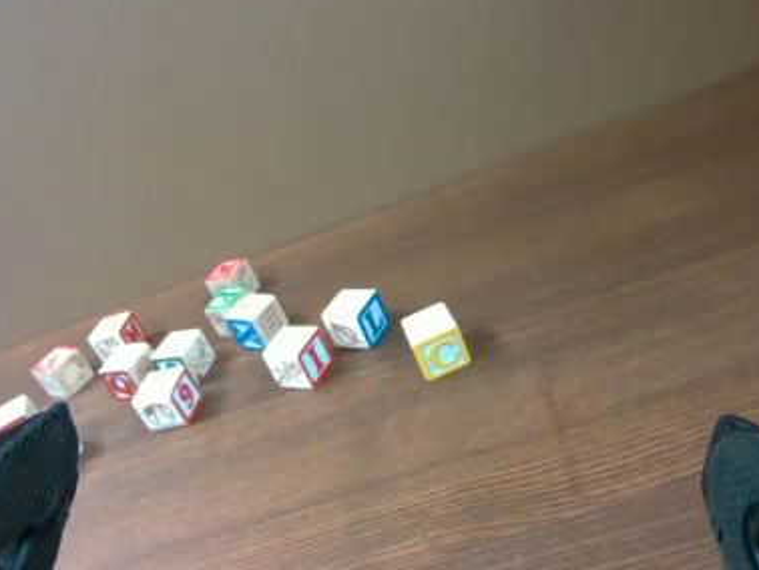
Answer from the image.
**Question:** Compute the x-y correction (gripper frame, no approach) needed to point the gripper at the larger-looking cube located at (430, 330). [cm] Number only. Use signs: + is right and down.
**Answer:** 2.1, 15.6

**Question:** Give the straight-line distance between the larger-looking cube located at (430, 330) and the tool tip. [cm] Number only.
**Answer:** 29.5

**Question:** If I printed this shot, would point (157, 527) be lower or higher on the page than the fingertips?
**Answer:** lower

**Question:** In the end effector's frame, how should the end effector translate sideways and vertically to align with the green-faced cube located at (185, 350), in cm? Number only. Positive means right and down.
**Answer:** -15.3, 22.2

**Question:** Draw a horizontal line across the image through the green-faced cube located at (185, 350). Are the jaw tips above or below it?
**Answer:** below

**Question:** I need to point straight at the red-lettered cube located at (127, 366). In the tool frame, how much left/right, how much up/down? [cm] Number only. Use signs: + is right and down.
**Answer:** -20.0, 23.9

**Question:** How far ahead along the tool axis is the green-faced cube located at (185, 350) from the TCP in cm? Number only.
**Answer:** 31.7

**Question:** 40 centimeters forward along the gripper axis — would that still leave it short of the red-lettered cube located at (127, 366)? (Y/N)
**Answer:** N

